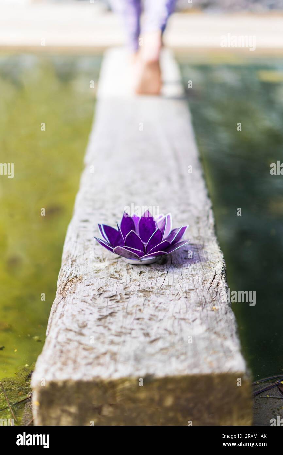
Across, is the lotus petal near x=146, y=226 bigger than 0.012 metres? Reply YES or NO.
YES

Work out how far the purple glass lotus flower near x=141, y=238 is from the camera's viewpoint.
43.1 inches

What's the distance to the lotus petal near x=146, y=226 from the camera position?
43.3 inches

